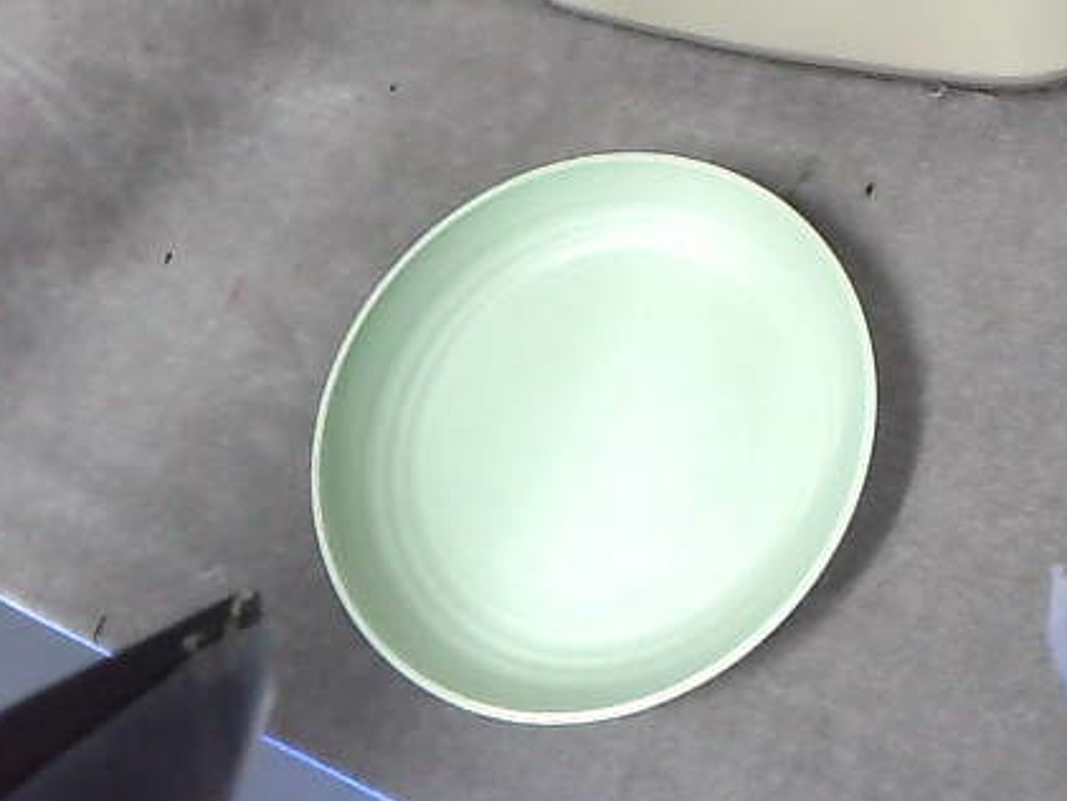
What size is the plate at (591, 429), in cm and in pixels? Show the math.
True span ≈ 19.4 cm
Opposite edges: (594, 155), (594, 721)
Span in pixels = 721 - 155 = 566 px
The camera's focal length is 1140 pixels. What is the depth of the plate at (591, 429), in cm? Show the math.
Distance from the camera = focal length · true span / span in pixels = 1140 · 19.4 / 566 = 39.1 cm
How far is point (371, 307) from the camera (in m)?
0.410
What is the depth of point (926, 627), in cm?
34.4
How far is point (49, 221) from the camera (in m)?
0.513
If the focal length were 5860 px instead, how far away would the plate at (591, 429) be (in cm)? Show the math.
Distance from the camera = focal length · true span / span in pixels = 5860 · 19.4 / 566 = 200.9 cm
